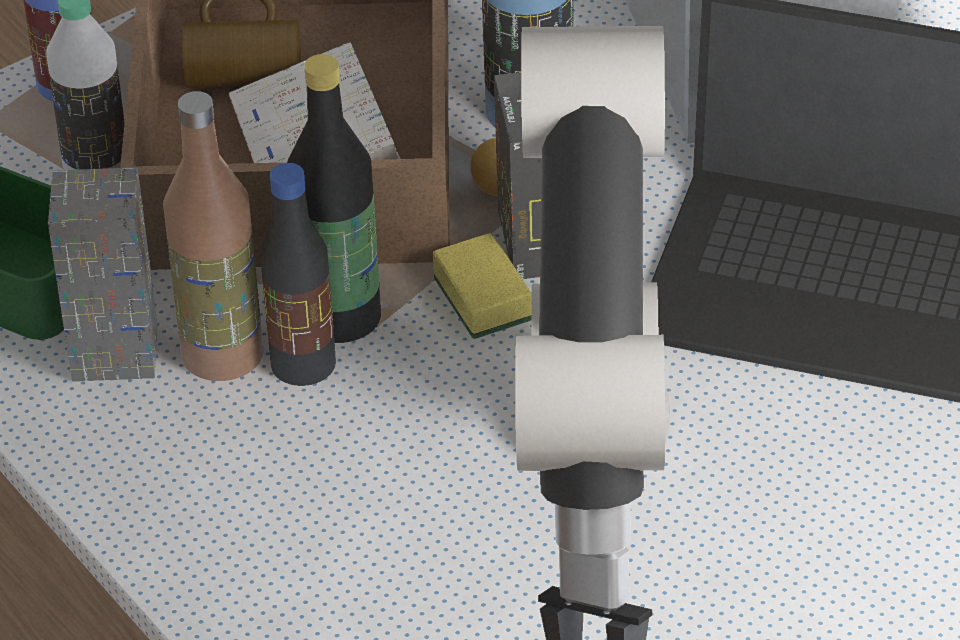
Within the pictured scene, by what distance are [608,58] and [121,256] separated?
2.001ft

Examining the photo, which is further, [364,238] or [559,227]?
[364,238]

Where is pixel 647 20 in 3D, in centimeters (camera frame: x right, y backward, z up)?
(16.9, -356.7, 30.2)

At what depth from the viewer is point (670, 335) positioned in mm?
3240

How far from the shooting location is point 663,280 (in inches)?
129.67

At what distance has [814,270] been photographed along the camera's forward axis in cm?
329.6

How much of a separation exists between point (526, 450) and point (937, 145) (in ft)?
2.744

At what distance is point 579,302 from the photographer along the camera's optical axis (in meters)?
2.632

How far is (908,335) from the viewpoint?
3.232 m

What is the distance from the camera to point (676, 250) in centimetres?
332.3

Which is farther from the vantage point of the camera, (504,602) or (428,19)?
(428,19)

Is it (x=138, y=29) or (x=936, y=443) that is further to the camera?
(x=138, y=29)

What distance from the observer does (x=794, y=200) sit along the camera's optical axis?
336.9 cm

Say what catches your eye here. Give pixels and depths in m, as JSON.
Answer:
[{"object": "bottle", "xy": [85, 90], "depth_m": 3.351}]

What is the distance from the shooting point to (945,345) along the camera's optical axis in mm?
3221

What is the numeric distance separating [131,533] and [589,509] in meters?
0.611

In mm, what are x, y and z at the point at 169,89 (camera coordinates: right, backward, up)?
(-310, -3527, 230)

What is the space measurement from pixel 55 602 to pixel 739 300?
3.999ft
